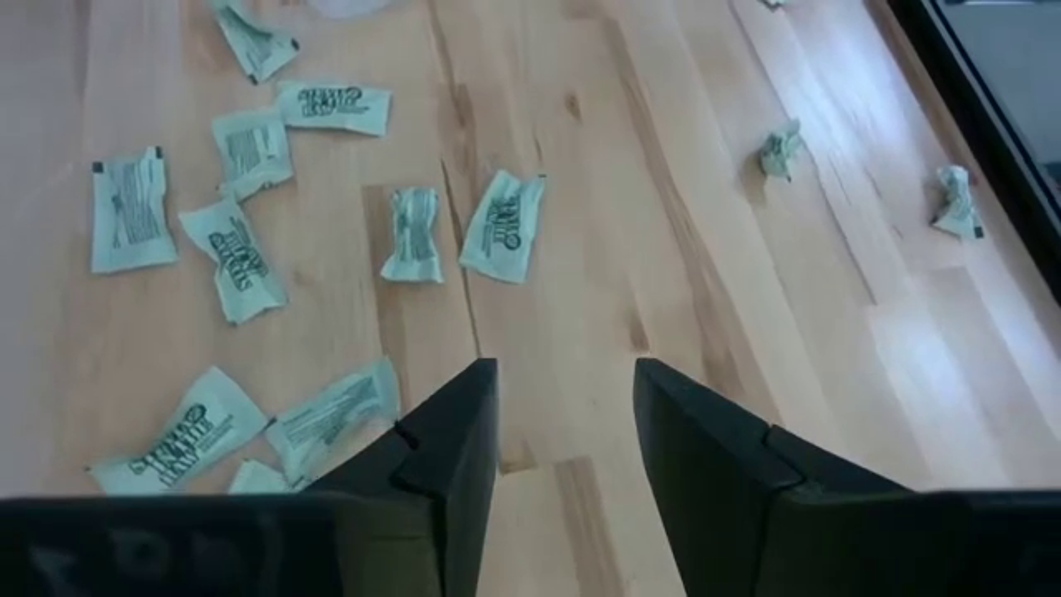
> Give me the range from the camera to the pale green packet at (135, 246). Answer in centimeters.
24.7 cm, roughly.
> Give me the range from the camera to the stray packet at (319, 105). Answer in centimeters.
28.8 cm, roughly.
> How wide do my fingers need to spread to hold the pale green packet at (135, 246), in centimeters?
Somewhere near 3.0 cm.
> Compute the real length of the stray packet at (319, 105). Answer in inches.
About 2.3 in.
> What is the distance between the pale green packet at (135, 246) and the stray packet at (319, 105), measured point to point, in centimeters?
The distance is about 11.3 cm.
